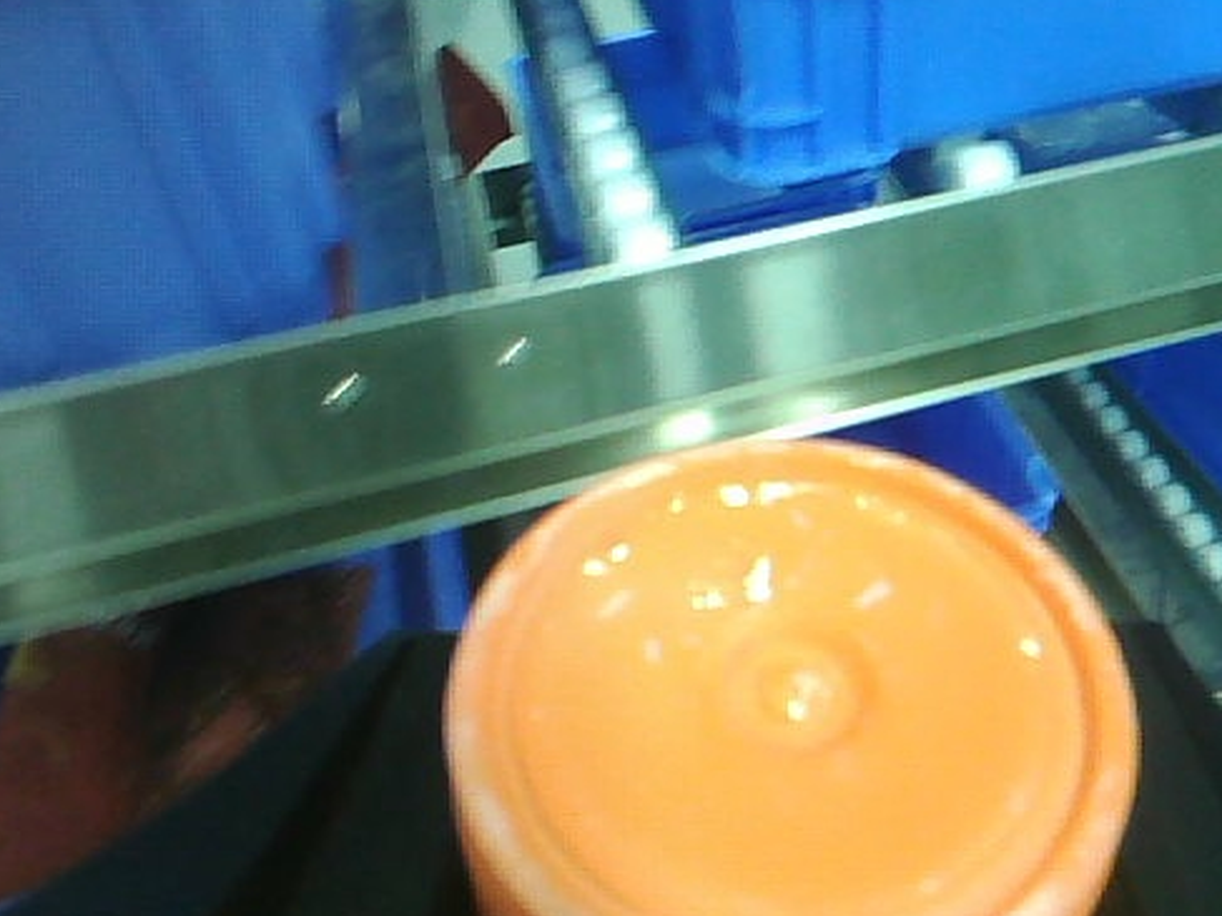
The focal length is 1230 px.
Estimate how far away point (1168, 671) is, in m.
0.099
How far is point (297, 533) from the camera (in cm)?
43.9
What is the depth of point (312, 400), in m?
0.412
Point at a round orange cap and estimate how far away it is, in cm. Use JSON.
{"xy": [789, 686], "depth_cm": 8.9}
